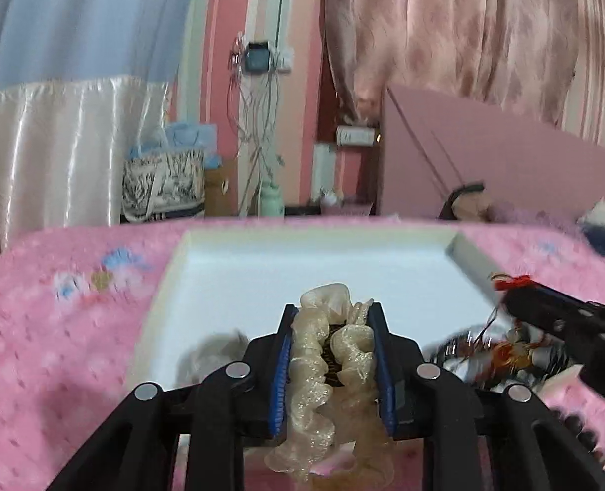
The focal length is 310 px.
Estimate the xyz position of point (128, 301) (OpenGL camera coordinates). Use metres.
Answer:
(-0.163, -0.052, -0.250)

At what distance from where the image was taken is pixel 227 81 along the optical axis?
96.8cm

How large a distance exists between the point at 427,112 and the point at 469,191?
363 millimetres

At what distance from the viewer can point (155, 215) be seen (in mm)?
683

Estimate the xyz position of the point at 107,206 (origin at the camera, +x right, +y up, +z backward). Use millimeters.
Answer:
(-402, 76, -533)

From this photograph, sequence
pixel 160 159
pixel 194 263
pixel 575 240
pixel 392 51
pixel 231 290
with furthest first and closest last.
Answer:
pixel 392 51, pixel 160 159, pixel 575 240, pixel 194 263, pixel 231 290

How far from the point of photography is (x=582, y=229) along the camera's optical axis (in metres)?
1.05

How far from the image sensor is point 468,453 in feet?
0.15

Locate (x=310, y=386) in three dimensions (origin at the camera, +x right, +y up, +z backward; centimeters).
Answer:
(0.2, -4.5, -9.0)

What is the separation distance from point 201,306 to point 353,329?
0.19m

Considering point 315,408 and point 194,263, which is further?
point 194,263

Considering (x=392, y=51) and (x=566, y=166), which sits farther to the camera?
(x=566, y=166)

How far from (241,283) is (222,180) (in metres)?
0.68

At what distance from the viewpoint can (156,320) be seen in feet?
0.69

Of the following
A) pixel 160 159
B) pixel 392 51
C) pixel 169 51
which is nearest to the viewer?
pixel 160 159

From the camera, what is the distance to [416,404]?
0.220 ft

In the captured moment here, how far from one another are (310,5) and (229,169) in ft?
2.23

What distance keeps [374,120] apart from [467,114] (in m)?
0.40

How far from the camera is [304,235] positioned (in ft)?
1.09

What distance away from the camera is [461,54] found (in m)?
0.96

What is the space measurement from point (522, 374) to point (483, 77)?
1333 millimetres

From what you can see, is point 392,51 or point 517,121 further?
point 517,121

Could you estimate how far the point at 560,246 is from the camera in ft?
1.30
